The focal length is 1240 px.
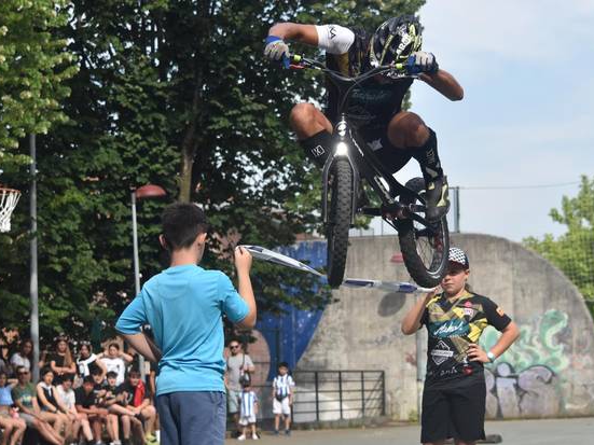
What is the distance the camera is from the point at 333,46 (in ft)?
27.0

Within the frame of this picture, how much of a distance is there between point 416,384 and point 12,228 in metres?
12.9

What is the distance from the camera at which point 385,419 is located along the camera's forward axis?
3197 cm

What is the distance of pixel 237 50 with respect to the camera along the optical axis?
2677 centimetres

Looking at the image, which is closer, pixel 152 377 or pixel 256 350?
pixel 152 377

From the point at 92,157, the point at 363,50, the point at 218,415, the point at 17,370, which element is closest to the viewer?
the point at 218,415

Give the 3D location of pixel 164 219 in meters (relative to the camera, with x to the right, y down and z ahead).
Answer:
(-0.67, -0.02, 6.30)

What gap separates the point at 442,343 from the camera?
938 cm

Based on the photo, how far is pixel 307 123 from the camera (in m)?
8.48

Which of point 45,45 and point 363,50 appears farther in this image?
point 45,45

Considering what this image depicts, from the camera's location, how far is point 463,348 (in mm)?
9328

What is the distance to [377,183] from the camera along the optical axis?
349 inches

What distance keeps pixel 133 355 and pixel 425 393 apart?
1534 centimetres

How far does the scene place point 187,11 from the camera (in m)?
27.2

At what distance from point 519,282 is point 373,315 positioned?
392 cm

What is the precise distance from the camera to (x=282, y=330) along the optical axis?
111ft

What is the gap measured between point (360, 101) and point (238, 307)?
2890 millimetres

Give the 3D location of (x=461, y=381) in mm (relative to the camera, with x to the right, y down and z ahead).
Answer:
(1238, 1198, 9266)

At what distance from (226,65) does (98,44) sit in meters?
2.75

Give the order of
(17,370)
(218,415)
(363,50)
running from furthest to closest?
(17,370), (363,50), (218,415)

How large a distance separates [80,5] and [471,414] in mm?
19482

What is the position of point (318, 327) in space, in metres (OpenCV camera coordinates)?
(0.58, 2.82, 33.28)

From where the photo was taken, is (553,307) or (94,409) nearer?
(94,409)
